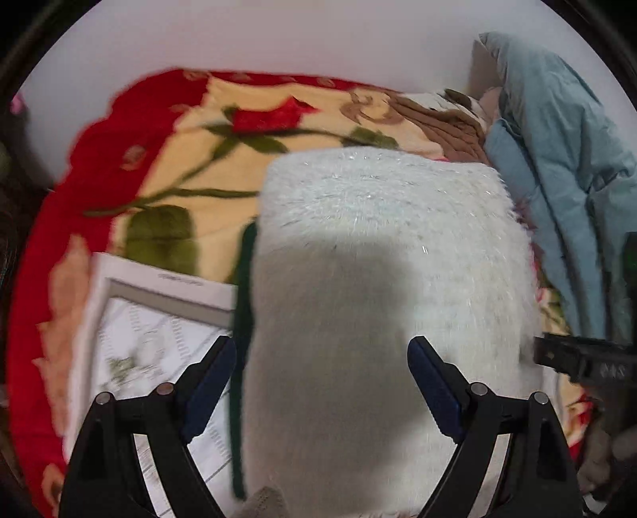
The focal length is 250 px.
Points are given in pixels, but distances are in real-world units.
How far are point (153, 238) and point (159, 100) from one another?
404mm

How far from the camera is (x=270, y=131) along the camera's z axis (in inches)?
14.90

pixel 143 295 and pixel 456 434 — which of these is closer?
pixel 456 434

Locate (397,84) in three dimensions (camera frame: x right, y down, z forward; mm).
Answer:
(229, -552, 553)

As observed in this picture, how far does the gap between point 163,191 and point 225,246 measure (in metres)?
0.156

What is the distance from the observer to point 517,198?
38.0cm

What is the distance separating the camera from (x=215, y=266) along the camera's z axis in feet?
0.881

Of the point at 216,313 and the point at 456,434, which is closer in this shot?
the point at 456,434

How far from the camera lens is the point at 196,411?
66 millimetres

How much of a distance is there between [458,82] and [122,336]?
38.26 inches

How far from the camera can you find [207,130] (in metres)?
0.357

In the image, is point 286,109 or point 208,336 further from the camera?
point 286,109

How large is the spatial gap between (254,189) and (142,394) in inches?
12.10

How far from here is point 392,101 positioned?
0.481m

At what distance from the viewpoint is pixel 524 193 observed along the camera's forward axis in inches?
14.28

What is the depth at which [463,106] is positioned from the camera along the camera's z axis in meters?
0.431

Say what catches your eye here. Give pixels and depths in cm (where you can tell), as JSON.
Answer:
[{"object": "pale blue quilt", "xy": [557, 159]}, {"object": "dark green strip", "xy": [243, 318]}, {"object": "white box", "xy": [159, 318], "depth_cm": 23.4}]

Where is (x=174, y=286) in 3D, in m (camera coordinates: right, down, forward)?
(-0.175, 0.022, 0.251)
